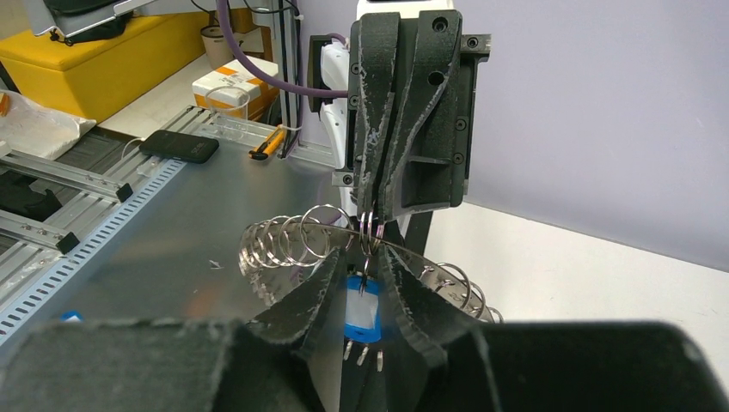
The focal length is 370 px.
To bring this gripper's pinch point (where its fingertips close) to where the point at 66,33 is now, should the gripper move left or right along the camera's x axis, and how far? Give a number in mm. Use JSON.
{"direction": "left", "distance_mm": 292}

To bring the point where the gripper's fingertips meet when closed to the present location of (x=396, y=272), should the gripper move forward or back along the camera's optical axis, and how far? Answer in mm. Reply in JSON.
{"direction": "back", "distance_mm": 38}

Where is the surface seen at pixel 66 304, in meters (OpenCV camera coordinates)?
(-0.425, 0.135, 0.522)

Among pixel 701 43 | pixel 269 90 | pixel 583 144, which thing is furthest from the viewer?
pixel 269 90

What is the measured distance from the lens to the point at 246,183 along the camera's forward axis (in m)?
0.720

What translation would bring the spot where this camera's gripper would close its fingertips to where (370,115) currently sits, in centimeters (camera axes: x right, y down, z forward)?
(0.4, -6.3, 3.1)

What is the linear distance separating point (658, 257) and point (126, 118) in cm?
240.7

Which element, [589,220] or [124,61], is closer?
[589,220]

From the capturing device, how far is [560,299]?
1.974ft

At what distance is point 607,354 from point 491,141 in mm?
703

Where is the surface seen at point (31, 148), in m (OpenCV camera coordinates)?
(-1.657, -0.304, 1.825)

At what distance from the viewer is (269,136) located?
80.0cm

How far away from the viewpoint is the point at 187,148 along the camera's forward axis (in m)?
0.755

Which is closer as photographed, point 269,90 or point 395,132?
point 395,132

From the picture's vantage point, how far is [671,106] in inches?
22.15

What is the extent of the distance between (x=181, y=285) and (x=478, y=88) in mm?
574

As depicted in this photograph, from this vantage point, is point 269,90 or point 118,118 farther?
point 118,118

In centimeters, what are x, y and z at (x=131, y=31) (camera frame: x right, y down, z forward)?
(-129.4, -98.6, 203.1)

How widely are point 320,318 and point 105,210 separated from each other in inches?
28.27

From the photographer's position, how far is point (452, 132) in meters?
0.197

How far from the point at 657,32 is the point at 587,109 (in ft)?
0.428

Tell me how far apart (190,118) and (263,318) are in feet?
2.922

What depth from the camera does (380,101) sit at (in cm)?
18.5

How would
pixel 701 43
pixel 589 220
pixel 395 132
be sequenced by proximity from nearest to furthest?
pixel 395 132 → pixel 701 43 → pixel 589 220

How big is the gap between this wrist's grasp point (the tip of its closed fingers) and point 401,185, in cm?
3.6

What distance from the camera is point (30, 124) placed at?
192.5cm

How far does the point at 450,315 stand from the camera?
79mm
